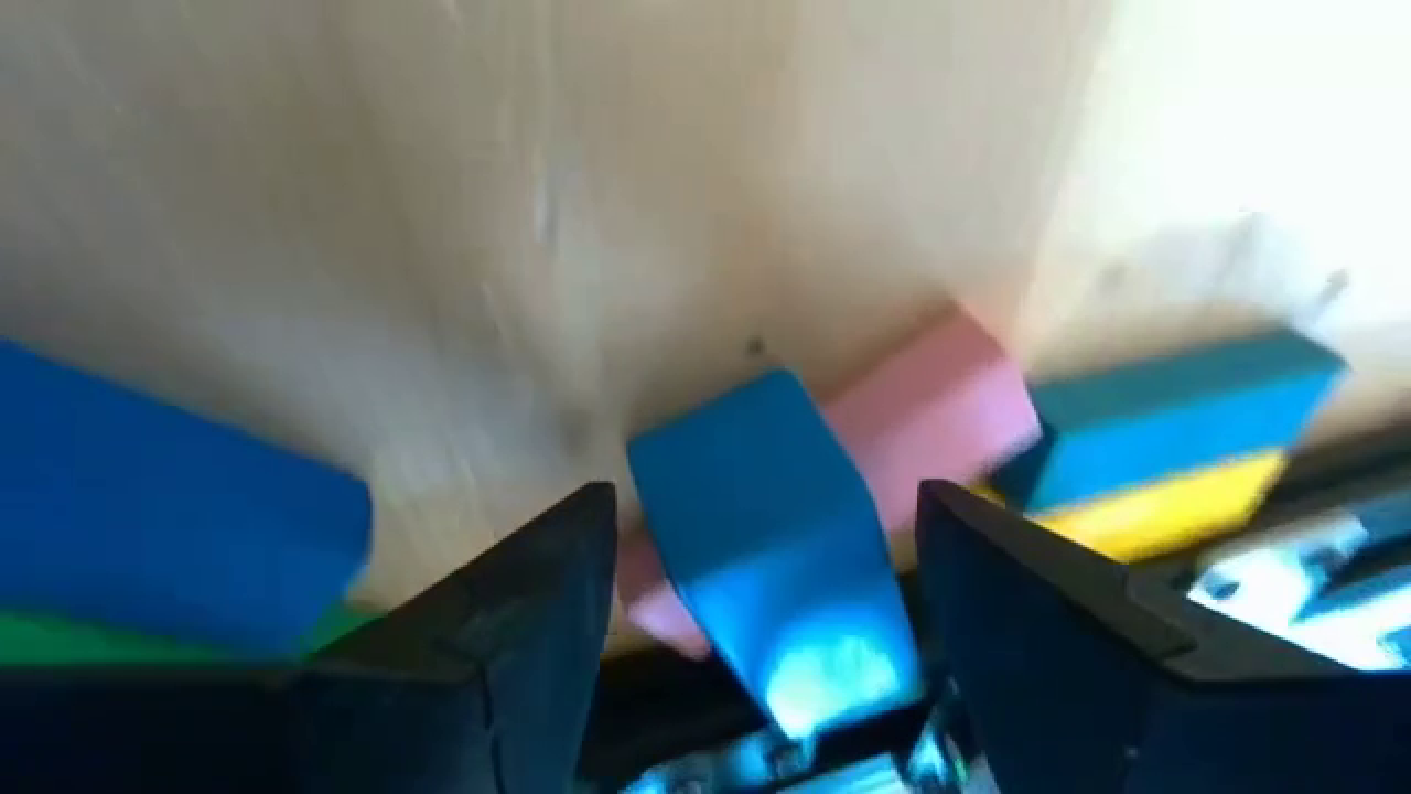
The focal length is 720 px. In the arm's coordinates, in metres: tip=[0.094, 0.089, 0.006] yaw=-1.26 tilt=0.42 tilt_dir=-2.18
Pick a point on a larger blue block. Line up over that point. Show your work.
Larger blue block: at (164, 519)
Going straight down, the gripper lands at: (777, 520)
Offset right in the image ≈ -0.077 m
Offset up in the image ≈ 0.017 m
Image right, in the arm's axes = (cos(yaw), sin(yaw)) = (cos(-1.26), sin(-1.26)) = (0.306, -0.952)
Image up, in the arm's axes = (-sin(yaw), cos(yaw)) = (0.952, 0.306)
Move = offset right × image right + offset up × image up = -0.077 × (0.306, -0.952) + 0.017 × (0.952, 0.306) = (-0.007, 0.079) m
Target = tip + move = (0.094, 0.089) + (-0.007, 0.079) = (0.087, 0.168) m
Length of the move = √((-0.007)² + 0.079²) = 0.079 m
Lined up to begin with (within 0.02 m)? 0.079 ≥ 0.02, so no
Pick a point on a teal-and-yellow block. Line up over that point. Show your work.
Teal-and-yellow block: at (1167, 431)
Going straight down, the gripper lands at: (777, 520)
Offset right in the image ≈ 0.088 m
Offset up in the image ≈ -0.011 m, ignoring height (the point only appears above the landing spot because of the viewpoint)
Image right, in the arm's axes = (cos(yaw), sin(yaw)) = (cos(-1.26), sin(-1.26)) = (0.306, -0.952)
Image up, in the arm's axes = (-sin(yaw), cos(yaw)) = (0.952, 0.306)
Move = offset right × image right + offset up × image up = 0.088 × (0.306, -0.952) + (-0.011) × (0.952, 0.306) = (0.016, -0.087) m
Target = tip + move = (0.094, 0.089) + (0.016, -0.087) = (0.110, 0.002) m
Length of the move = √(0.016² + (-0.087)²) = 0.088 m
Lined up to begin with (within 0.02 m)? 0.088 ≥ 0.02, so no
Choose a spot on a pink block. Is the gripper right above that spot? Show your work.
Pink block: at (957, 420)
Going straight down, the gripper lands at: (777, 520)
Offset right in the image ≈ 0.035 m
Offset up in the image ≈ 0.004 m
Image right, in the arm's axes = (cos(yaw), sin(yaw)) = (cos(-1.26), sin(-1.26)) = (0.306, -0.952)
Image up, in the arm's axes = (-sin(yaw), cos(yaw)) = (0.952, 0.306)
Move = offset right × image right + offset up × image up = 0.035 × (0.306, -0.952) + 0.004 × (0.952, 0.306) = (0.015, -0.032) m
Target = tip + move = (0.094, 0.089) + (0.015, -0.032) = (0.109, 0.057) m
Length of the move = √(0.015² + (-0.032)²) = 0.035 m
Lined up (within 0.02 m)? 0.035 ≥ 0.02, so no
